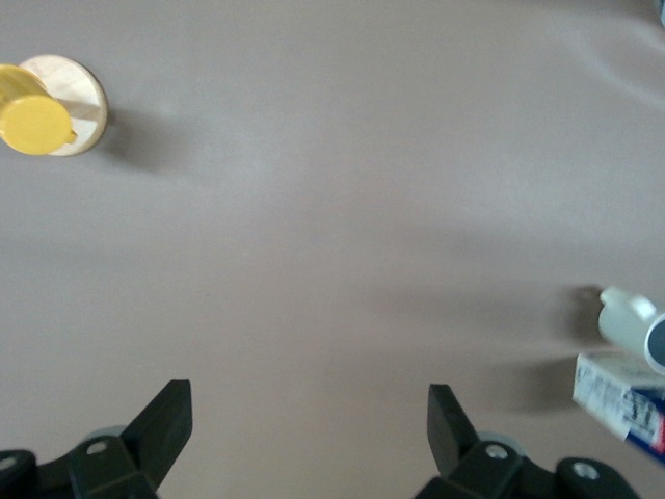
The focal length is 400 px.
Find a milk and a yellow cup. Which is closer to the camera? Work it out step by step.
Milk: at (621, 399), depth ≈ 51.9 cm
Yellow cup: at (31, 124), depth ≈ 41.3 cm
Compare the depths: 41.3 < 51.9
Answer: yellow cup
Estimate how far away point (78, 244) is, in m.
0.58
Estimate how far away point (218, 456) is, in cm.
63.4
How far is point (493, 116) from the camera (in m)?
0.56
